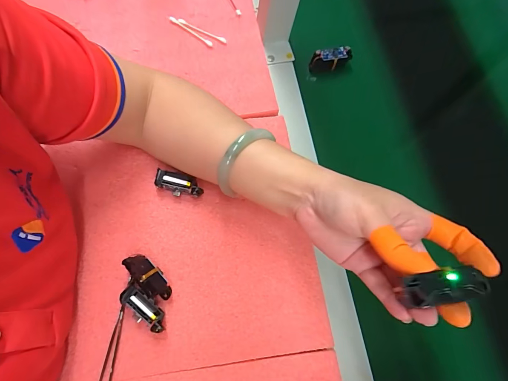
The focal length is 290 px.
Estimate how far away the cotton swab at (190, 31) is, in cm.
39.0
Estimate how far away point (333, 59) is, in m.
0.385
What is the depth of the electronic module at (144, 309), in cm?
28.7
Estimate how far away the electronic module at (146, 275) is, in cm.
29.1
